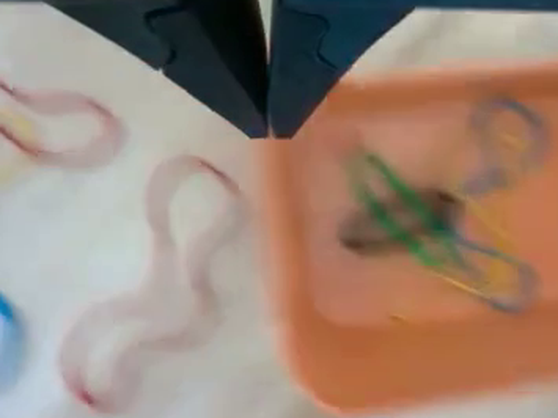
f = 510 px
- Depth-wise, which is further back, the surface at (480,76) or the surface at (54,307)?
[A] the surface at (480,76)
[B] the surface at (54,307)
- B
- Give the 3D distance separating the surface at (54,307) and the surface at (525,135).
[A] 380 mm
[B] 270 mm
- B
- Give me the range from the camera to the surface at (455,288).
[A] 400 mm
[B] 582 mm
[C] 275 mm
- C
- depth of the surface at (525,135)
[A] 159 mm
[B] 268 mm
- B
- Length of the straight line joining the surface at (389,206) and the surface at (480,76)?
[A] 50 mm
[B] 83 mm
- B
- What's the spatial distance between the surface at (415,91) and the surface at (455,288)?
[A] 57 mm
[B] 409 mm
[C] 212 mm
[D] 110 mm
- D
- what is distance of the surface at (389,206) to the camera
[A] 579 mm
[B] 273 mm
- B
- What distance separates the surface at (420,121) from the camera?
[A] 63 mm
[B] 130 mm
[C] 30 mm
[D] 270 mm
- D
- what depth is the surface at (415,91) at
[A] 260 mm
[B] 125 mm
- A
